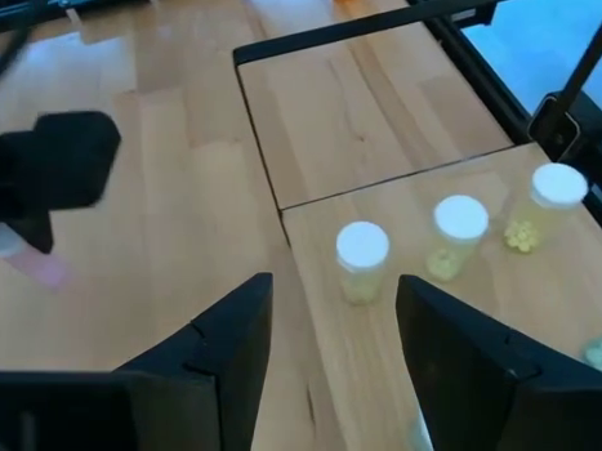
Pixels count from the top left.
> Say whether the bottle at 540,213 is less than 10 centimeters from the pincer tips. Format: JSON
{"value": false}
